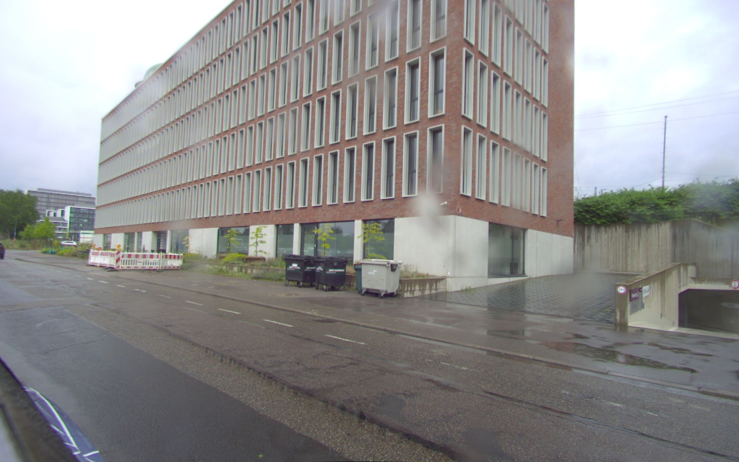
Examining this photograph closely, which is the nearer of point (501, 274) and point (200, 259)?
point (501, 274)

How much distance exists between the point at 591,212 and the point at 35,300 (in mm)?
37705

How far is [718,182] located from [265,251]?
36213mm

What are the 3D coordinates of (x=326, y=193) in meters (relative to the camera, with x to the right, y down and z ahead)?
(-2.15, -2.03, 21.98)

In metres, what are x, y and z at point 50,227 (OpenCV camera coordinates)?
(-60.22, -0.42, 73.95)

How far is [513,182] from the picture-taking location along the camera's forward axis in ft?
66.9

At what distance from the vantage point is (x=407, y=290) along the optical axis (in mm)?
13962

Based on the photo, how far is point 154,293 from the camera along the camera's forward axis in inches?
542

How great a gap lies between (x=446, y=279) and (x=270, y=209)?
14898 millimetres

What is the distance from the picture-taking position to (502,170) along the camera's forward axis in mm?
19338

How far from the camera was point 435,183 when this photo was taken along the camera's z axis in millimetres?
17366

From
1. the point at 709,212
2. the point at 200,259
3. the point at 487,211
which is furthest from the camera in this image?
the point at 709,212

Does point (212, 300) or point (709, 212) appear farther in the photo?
point (709, 212)

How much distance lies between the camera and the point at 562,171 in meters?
26.2

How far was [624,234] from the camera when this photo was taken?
106ft

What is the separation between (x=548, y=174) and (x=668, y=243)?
14.6 metres

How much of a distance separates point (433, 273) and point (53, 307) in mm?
12755

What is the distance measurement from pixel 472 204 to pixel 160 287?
45.3 ft

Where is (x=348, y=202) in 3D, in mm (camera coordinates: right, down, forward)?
(-829, -1441, 20833)

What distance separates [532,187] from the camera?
73.1 ft

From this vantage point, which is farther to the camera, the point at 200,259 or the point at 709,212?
the point at 709,212

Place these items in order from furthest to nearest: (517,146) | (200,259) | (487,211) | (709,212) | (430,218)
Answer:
(709,212)
(200,259)
(517,146)
(487,211)
(430,218)

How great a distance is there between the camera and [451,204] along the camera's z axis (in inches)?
638
